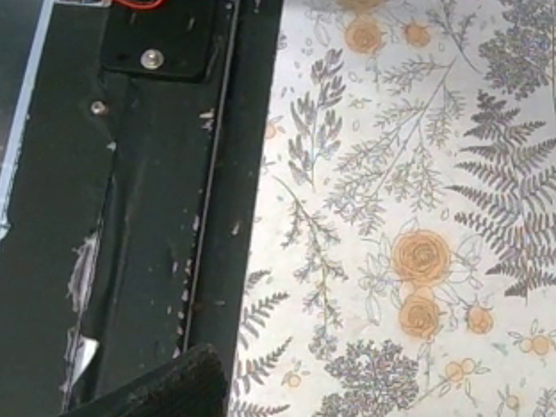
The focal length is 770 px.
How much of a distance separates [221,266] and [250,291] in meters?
0.027

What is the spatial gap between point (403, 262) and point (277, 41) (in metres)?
0.191

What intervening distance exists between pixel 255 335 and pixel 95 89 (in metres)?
0.206

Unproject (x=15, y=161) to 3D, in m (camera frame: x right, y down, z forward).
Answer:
(-0.167, -0.029, 0.558)

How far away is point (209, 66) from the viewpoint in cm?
57.3

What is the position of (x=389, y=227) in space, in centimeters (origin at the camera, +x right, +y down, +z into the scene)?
(7.6, 1.3, 52.4)

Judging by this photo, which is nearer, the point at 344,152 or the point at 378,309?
the point at 378,309

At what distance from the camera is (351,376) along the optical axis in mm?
488

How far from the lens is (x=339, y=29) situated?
1.920 ft

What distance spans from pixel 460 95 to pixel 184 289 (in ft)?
0.782

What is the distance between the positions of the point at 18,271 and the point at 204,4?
0.224 m

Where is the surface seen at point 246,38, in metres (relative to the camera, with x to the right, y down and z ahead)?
(-0.019, -0.123, 0.589)

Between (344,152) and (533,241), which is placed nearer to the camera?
(533,241)

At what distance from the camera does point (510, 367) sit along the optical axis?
481 mm

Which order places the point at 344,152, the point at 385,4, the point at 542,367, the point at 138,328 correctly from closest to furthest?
the point at 542,367
the point at 138,328
the point at 344,152
the point at 385,4

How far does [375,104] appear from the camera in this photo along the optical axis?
560 millimetres

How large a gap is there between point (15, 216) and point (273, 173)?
0.166m

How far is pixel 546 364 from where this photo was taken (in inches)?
18.91

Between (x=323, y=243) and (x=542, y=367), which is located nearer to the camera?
(x=542, y=367)

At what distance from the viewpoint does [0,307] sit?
51.9 cm

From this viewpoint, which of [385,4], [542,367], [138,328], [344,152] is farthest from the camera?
[385,4]

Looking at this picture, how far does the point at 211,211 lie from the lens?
543 millimetres

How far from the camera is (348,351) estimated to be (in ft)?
1.622
